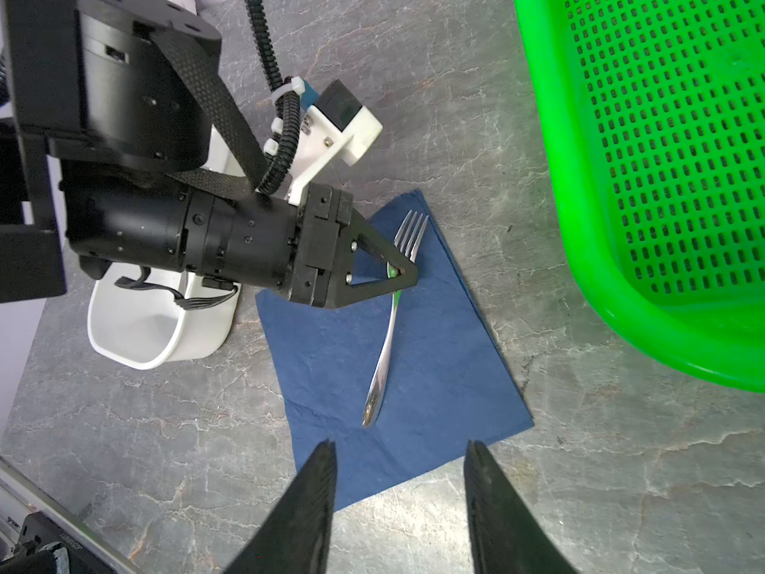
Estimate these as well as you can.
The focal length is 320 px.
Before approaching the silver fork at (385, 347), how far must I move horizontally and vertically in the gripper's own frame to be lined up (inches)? Left by 0.3 in, down by 3.4 in
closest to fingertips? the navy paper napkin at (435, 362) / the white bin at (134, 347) The navy paper napkin
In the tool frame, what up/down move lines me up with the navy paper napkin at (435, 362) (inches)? Down by 3.3 in
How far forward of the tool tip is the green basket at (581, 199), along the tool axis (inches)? Around 3.4 in
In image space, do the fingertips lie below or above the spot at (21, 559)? Above
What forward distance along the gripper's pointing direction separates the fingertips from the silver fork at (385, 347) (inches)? Around 6.2 in
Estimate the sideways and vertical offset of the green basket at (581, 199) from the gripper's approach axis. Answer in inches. Right by 3.4 in, up by 2.0 in
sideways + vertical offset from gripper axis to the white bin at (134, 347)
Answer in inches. Left by 11.2 in, down by 5.4 in
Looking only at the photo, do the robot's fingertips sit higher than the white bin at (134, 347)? No
